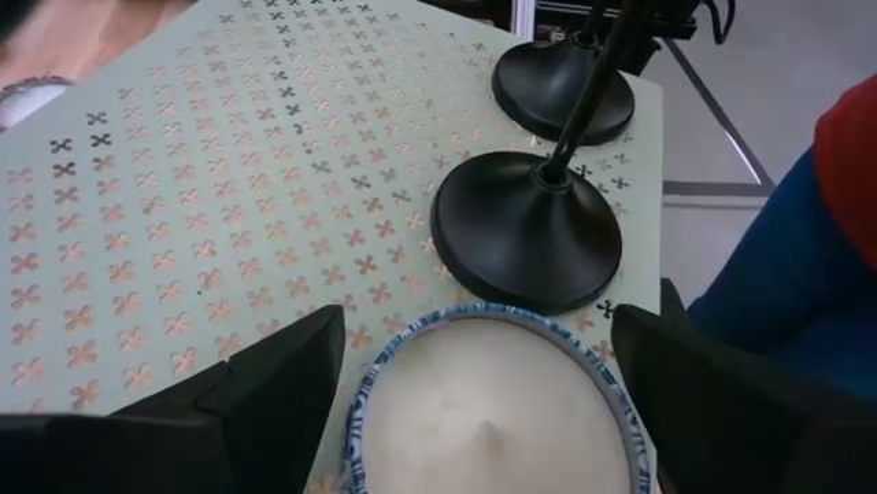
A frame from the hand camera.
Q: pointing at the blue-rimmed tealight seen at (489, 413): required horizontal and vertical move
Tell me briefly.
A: You'd go 0.1 centimetres to the right and 1.5 centimetres down.
